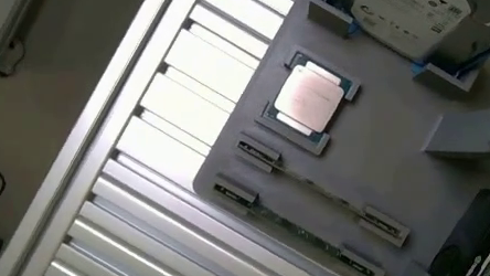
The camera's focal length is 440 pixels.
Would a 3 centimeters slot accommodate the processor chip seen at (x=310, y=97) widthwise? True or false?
False
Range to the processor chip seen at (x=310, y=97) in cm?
32.0 centimeters
